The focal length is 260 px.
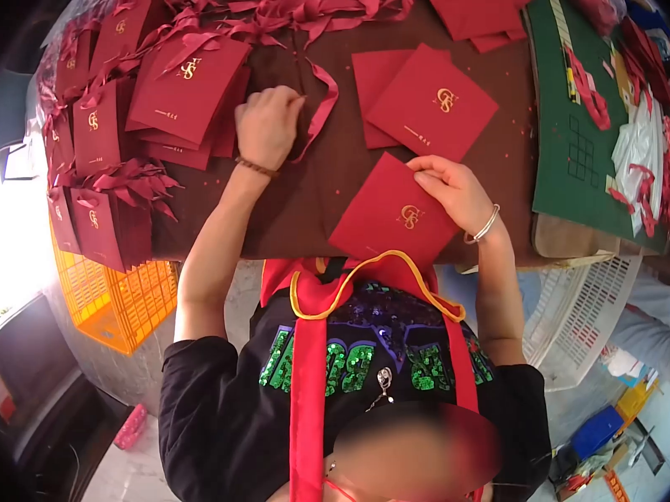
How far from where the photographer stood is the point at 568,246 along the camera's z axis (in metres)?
0.33

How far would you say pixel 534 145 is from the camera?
30.2cm

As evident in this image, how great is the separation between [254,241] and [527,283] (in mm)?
746

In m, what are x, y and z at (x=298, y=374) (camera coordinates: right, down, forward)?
(-0.028, 0.089, 0.171)

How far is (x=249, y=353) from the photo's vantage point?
7.97 inches

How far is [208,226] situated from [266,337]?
15.9 cm

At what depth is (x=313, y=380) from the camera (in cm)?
16.7

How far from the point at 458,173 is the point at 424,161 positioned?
0.04m

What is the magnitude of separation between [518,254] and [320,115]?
0.40m

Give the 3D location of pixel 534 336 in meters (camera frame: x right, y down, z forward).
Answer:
(0.670, 0.290, 0.639)

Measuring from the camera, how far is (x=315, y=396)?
0.16 m

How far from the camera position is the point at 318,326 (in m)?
0.20

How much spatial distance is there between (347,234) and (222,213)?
0.16 meters

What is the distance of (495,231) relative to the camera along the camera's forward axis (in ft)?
0.79

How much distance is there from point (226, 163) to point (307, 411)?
33.9 cm

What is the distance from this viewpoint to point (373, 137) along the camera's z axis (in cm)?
31.6

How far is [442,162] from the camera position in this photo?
25.5 centimetres

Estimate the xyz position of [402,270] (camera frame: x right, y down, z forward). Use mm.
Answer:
(73, 22, 275)
